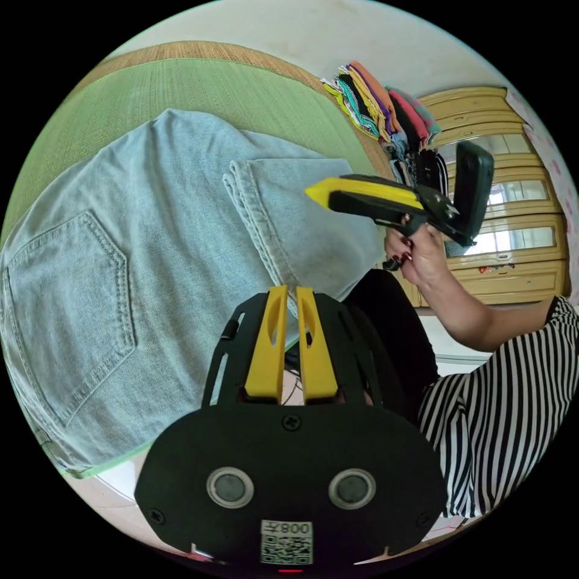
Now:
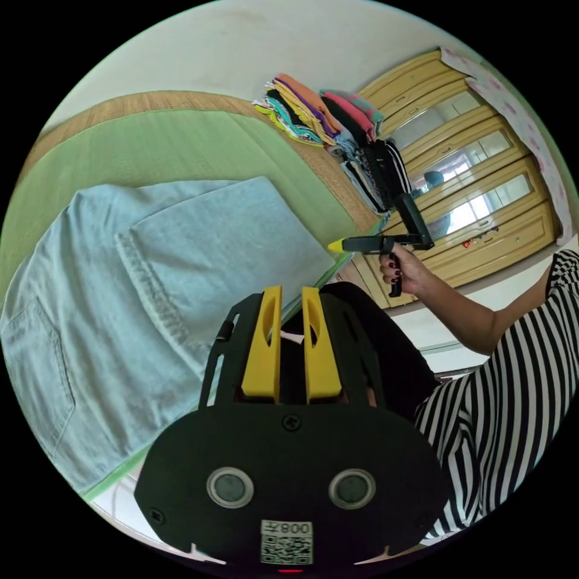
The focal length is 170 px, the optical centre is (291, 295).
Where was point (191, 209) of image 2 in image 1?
[295, 169]
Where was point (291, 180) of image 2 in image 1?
[358, 167]
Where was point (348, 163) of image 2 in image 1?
[397, 162]
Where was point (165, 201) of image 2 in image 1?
[271, 152]
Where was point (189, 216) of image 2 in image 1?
[294, 175]
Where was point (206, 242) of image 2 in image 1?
[308, 204]
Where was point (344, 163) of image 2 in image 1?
[393, 160]
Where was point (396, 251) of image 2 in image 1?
moved
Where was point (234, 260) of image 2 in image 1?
[327, 227]
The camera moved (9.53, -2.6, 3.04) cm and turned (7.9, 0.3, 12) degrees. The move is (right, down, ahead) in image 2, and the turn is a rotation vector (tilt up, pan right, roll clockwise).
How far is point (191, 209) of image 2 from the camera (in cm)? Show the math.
In image 1: (295, 169)
Lens distortion: too large to triangulate
Estimated depth ≈ 17.3 cm
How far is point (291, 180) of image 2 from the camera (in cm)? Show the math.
In image 1: (358, 167)
Lens distortion: too large to triangulate
Estimated depth ≈ 33.0 cm
